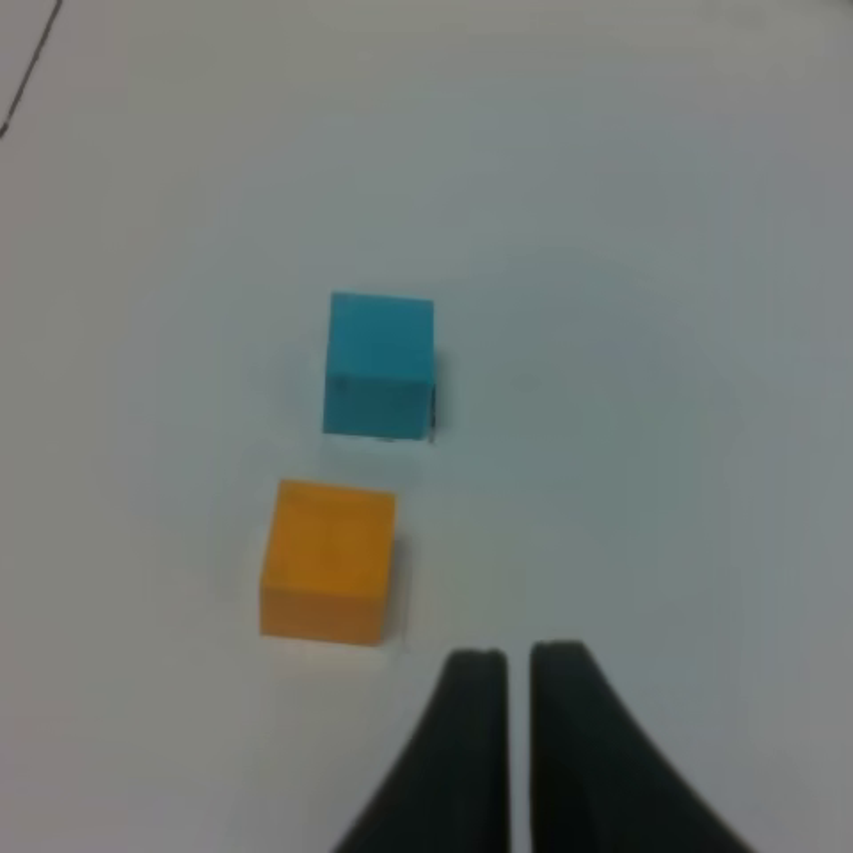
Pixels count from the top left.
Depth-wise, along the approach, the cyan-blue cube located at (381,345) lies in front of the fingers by 28 centimetres.
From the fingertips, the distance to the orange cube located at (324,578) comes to 23 centimetres.
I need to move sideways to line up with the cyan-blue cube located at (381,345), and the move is 4 centimetres left.
